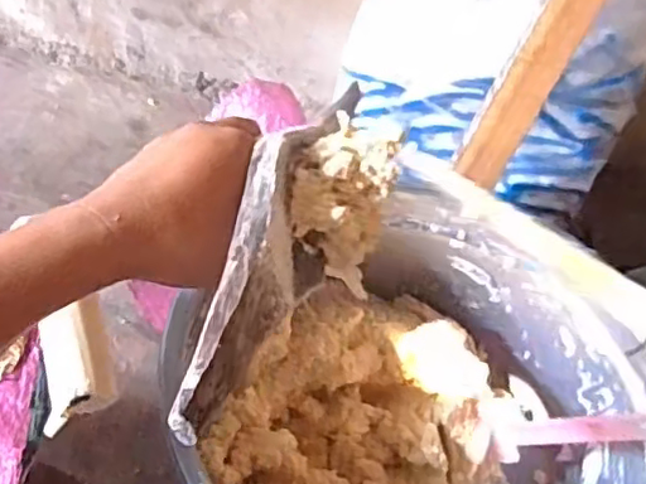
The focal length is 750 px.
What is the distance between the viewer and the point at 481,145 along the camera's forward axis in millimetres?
723

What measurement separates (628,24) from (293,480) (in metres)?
0.495

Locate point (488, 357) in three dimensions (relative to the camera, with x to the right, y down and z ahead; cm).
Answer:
(16.8, 12.2, 81.3)

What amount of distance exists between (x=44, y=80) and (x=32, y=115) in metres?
0.067

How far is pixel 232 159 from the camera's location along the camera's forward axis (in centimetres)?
32.2

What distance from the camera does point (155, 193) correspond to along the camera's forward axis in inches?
11.80

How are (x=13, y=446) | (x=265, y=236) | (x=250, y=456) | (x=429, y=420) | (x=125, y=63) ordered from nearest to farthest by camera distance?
(x=265, y=236) → (x=13, y=446) → (x=250, y=456) → (x=429, y=420) → (x=125, y=63)

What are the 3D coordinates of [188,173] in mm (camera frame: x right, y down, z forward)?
(-57, -28, 309)

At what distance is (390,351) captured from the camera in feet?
2.358

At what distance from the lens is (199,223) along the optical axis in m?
0.314

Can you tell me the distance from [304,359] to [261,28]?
428 mm

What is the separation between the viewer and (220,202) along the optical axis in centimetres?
31.9

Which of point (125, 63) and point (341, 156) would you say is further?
point (125, 63)

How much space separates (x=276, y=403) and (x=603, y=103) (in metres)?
0.437

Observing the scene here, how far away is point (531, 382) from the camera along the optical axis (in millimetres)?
788

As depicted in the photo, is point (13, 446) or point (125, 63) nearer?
point (13, 446)

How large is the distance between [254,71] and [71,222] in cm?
68.2

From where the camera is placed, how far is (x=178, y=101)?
0.985 meters

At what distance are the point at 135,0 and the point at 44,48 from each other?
0.491 feet

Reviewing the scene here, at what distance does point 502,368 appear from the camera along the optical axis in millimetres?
809

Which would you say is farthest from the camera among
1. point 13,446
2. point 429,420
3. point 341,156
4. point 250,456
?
point 429,420

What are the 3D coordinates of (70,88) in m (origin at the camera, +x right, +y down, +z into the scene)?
(-0.332, -0.201, 0.961)
